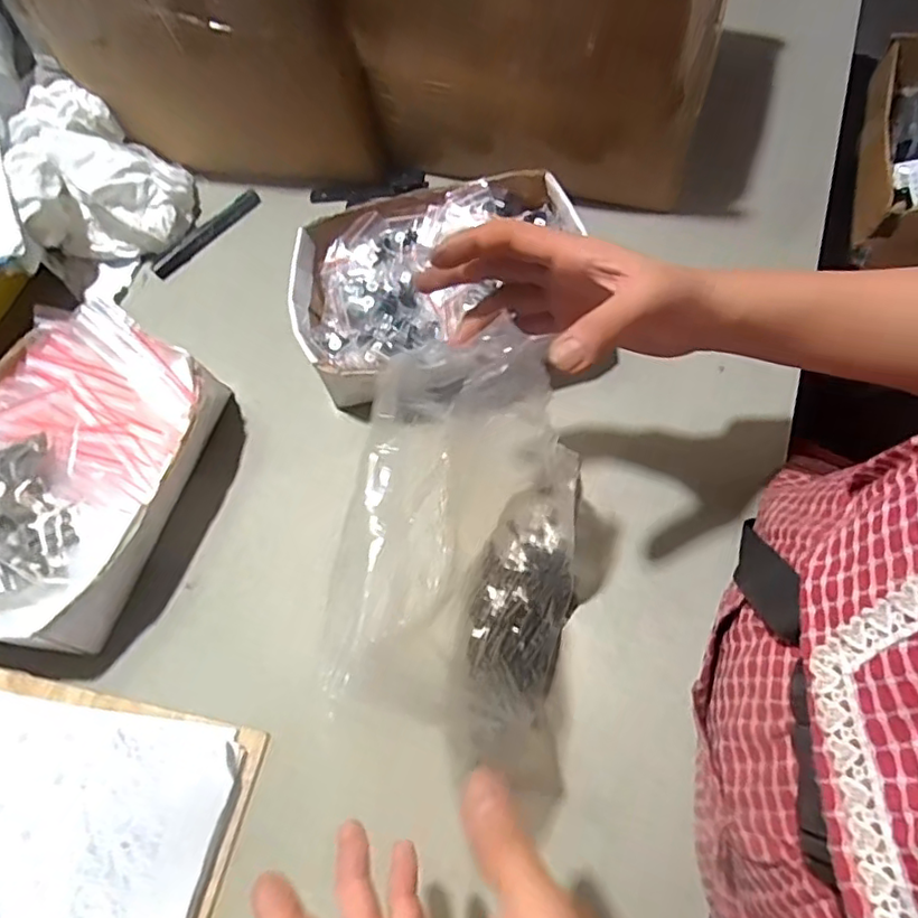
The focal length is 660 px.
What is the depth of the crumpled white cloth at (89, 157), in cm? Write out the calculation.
Edges: (15, 114), (175, 245)
True size ≈ 20.9 cm
Size in pixels = sqrt((175 - 15)^2 + (245 - 114)^2) = 207 px
Distance from the camera = focal length * true size / size in pixels = 660 * 20.9 / 207 = 66.6 cm
